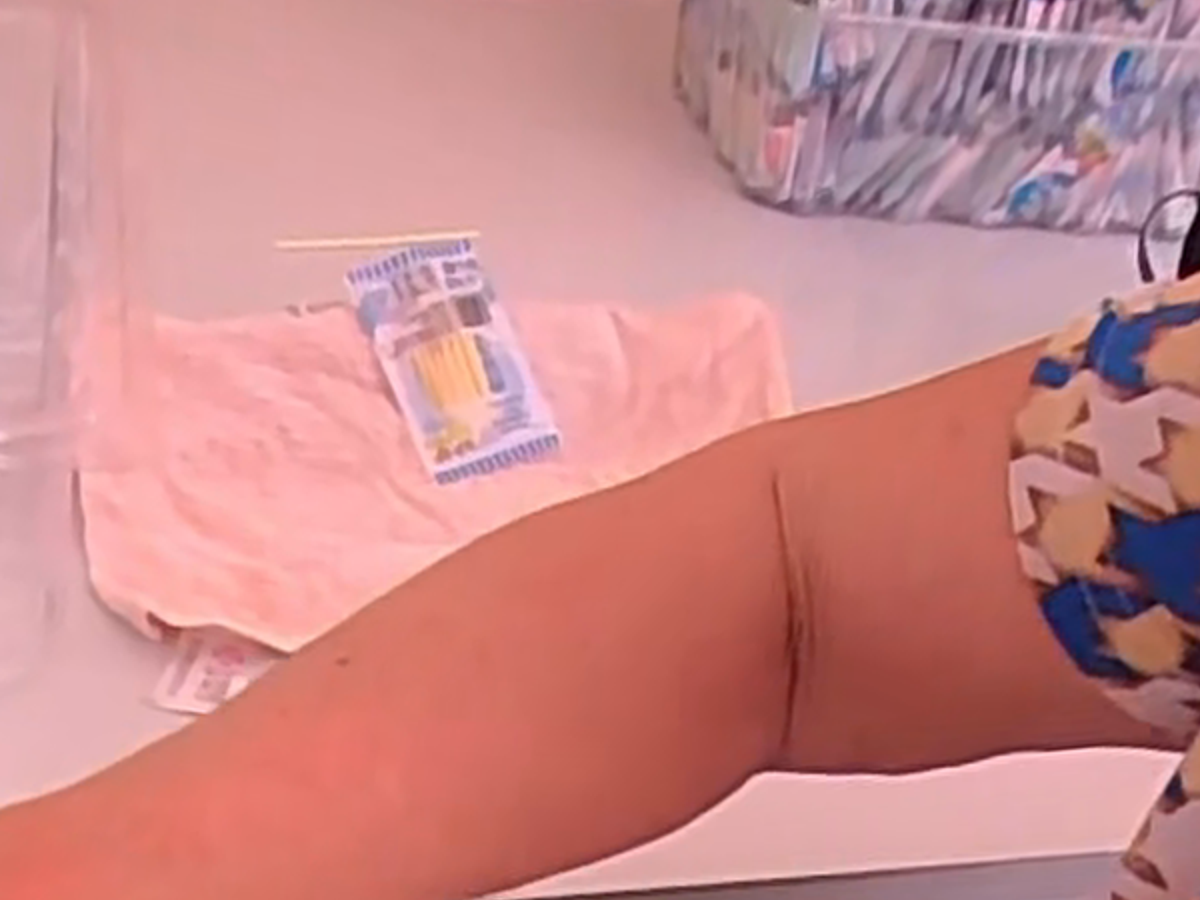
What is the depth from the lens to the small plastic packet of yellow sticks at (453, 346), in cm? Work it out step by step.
Edges: (401, 245), (502, 471)
Physical size across the view ~ 10.8 cm
Size in the image = sqrt((502 - 401)**2 + (471 - 245)**2) = 248 px
Focal length ~ 1560 px
Depth = focal length * physical size / size in the image = 1560 * 10.8 / 248 = 67.9 cm
